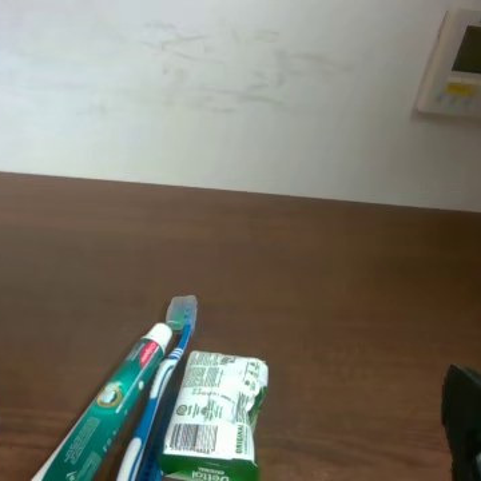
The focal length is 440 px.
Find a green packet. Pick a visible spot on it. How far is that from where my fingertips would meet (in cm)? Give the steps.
Where the fingertips would meet: pixel (199, 398), depth ≈ 9.5 cm
Green packet: pixel (209, 442), depth ≈ 23.7 cm
Forward = object depth − fingertip depth = 23.7 − 9.5 = 14.2 cm
Right of the fingertips ≈ 0.5 cm
Down from the fingertips ≈ 7.7 cm
Distance = √(forward² + right² + down²) = √(14.2² + 0.5² + 7.7²) = 16.2 cm
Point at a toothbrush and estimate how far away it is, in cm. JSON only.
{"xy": [182, 311], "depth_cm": 36.2}
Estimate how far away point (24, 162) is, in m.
0.603
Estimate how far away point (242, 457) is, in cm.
22.9
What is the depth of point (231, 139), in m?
0.598
